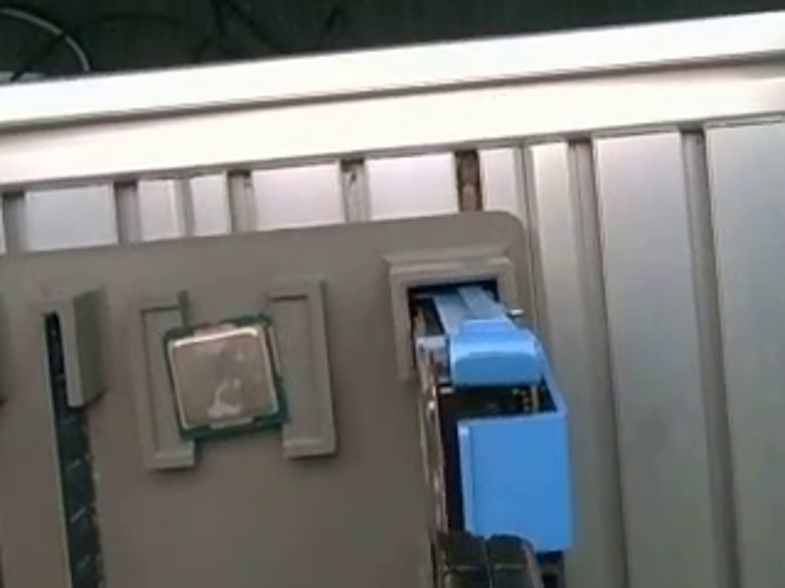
If a card slides sideways across the lens and the processor chip located at 225,382 is still visible after the disk is hidden, which side did the card come from, left or right?
Answer: Right
Going sideways from the left border of the picture to the disk, would the path cross the processor chip located at 225,382's horizontal position?
Answer: Yes
With only the camera's flash lighting them and equally reflective surfaces, which should I tell someone will look dimmer, the processor chip located at 225,382 or the disk?
Answer: The processor chip
If someone denied that the processor chip located at 225,382 is farther from the camera than the disk, would they be right or wrong?
Answer: Wrong
